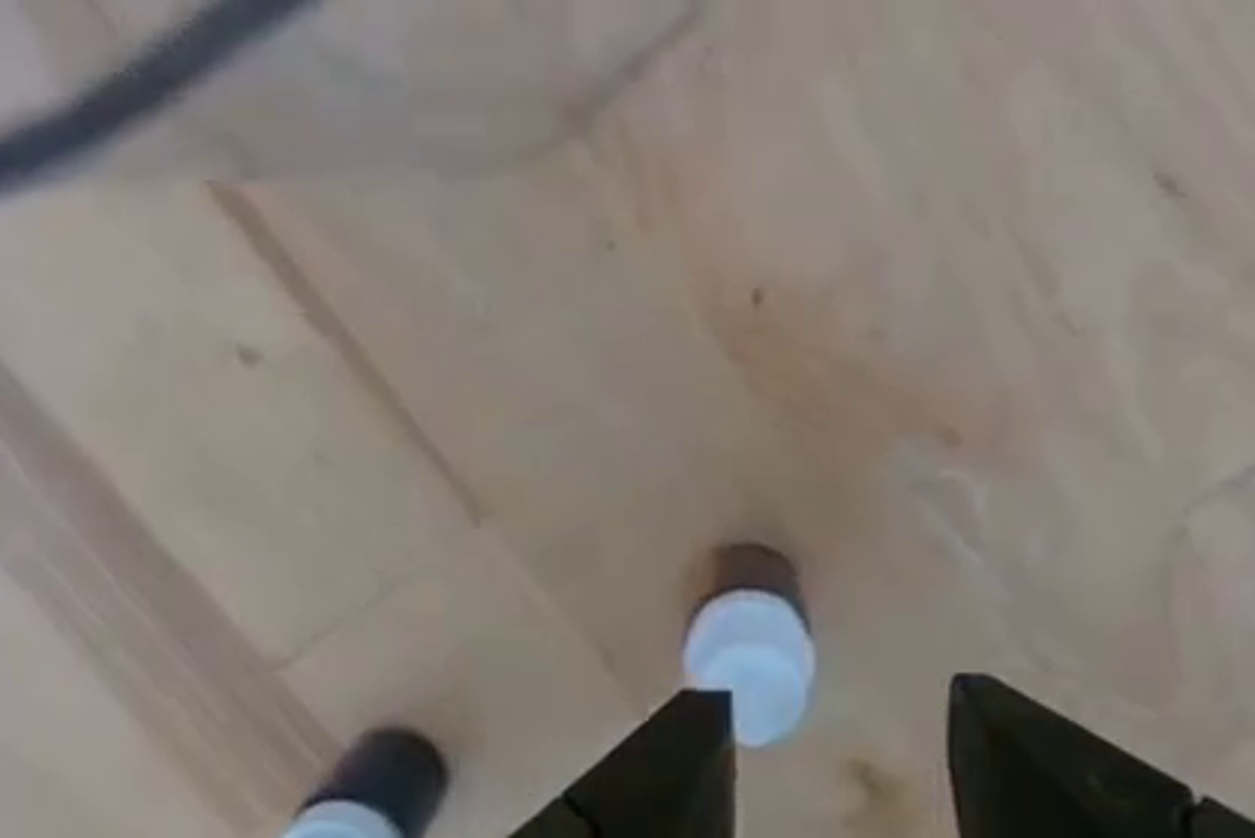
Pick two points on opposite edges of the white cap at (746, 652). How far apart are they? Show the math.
Real span ≈ 2.1 cm
Opposite edges: (707, 608), (803, 716)
Span in the image = √((803 − 707)² + (716 − 608)²) = 144 px
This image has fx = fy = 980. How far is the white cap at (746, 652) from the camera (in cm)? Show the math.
Depth = focal length × real span ÷ span in the image = 980 × 2.1 ÷ 144 = 14.3 cm
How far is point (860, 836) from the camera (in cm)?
17.7
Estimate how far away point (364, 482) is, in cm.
15.7
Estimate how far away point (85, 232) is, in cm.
14.6
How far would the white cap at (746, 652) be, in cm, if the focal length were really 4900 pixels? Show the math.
Depth = focal length × real span ÷ span in the image = 4900 × 2.1 ÷ 144 = 71.5 cm
